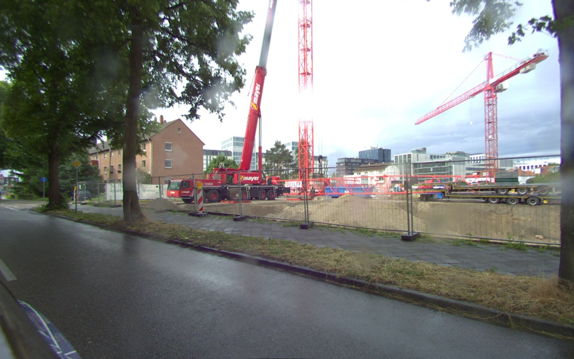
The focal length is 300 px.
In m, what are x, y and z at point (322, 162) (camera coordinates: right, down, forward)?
(5.54, -2.13, 41.28)

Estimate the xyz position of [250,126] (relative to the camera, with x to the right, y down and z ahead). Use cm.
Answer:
(-407, -650, 3852)

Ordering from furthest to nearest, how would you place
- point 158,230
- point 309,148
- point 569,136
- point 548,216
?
point 309,148, point 548,216, point 158,230, point 569,136

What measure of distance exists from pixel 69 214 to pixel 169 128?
112 ft

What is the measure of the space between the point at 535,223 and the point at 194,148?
46514 millimetres

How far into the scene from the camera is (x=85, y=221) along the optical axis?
13442 mm

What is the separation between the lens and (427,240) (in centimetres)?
2055

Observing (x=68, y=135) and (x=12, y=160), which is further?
(x=12, y=160)

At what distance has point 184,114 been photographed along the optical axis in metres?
13.2

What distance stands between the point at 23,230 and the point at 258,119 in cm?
3064

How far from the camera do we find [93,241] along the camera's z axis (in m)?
8.64

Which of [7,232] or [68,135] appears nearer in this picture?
[7,232]

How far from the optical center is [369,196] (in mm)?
42228

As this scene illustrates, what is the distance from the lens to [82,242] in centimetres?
846

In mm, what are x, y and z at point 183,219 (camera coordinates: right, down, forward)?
(-4421, 1771, 13243)

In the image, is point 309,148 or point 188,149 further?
point 309,148

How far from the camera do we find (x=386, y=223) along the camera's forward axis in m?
21.1

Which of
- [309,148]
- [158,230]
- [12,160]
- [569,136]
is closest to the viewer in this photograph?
[569,136]

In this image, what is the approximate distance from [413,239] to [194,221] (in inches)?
553

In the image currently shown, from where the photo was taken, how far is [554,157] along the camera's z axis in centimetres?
609

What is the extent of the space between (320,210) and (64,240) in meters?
18.7

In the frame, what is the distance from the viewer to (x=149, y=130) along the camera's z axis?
24495 millimetres

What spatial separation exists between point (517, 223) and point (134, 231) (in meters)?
28.3
